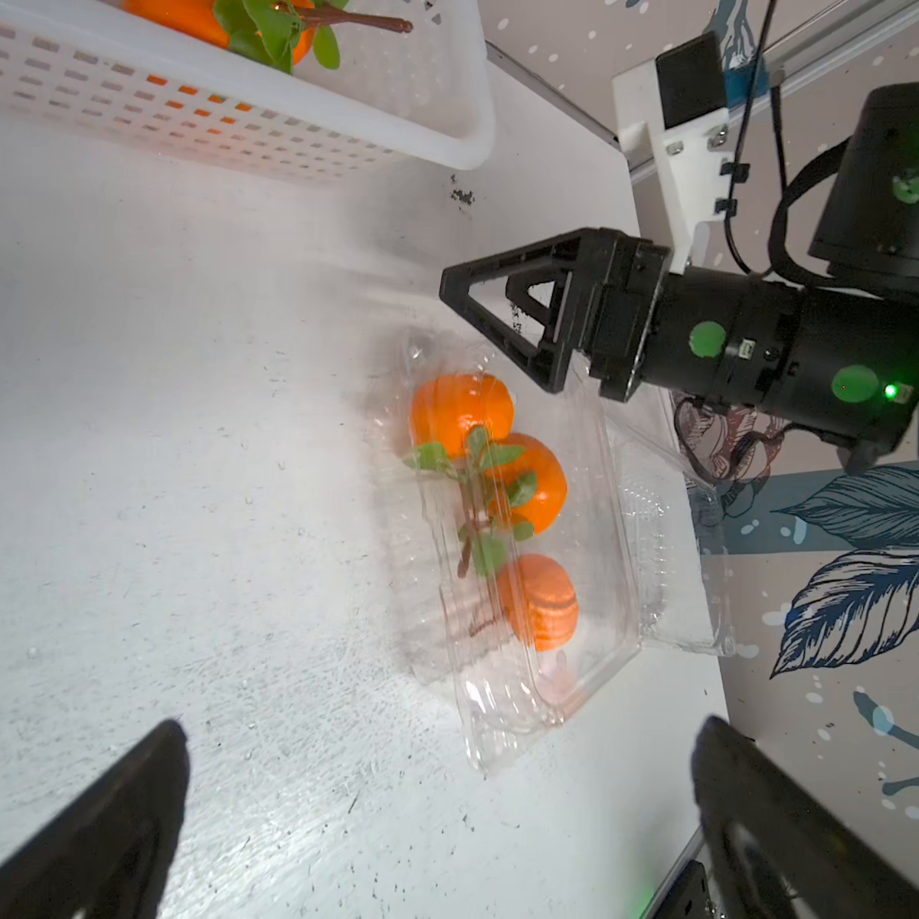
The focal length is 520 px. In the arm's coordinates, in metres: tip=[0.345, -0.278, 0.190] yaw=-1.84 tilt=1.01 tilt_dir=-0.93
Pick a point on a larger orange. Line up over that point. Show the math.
Larger orange: at (464, 400)
Where the gripper would land: (146, 664)
Gap right in the picture ≈ 0.138 m
Gap up in the picture ≈ 0.129 m
Picture right, in the arm's axes = (cos(yaw), sin(yaw)) = (cos(-1.84), sin(-1.84)) = (-0.266, -0.964)
Picture up, in the arm's axes = (-sin(yaw), cos(yaw)) = (0.964, -0.266)
Move = gap right × picture right + gap up × picture up = 0.138 × (-0.266, -0.964) + 0.129 × (0.964, -0.266) = (0.088, -0.167) m
Goal = tip + move = (0.345, -0.278) + (0.088, -0.167) = (0.433, -0.445) m
Distance to move = √(0.088² + (-0.167)²) = 0.189 m
Lined up already (within 0.02 m)? 0.189 ≥ 0.02, so no
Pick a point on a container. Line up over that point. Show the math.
Container: at (76, 78)
Where the gripper would land: (146, 664)
Gap right in the picture ≈ -0.065 m
Gap up in the picture ≈ 0.185 m
Picture right, in the arm's axes = (cos(yaw), sin(yaw)) = (cos(-1.84), sin(-1.84)) = (-0.266, -0.964)
Picture up, in the arm's axes = (-sin(yaw), cos(yaw)) = (0.964, -0.266)
Move = gap right × picture right + gap up × picture up = -0.065 × (-0.266, -0.964) + 0.185 × (0.964, -0.266) = (0.196, 0.013) m
Goal = tip + move = (0.345, -0.278) + (0.196, 0.013) = (0.541, -0.265) m
Distance to move = √(0.196² + 0.013²) = 0.196 m
Lined up already (within 0.02 m)? 0.196 ≥ 0.02, so no
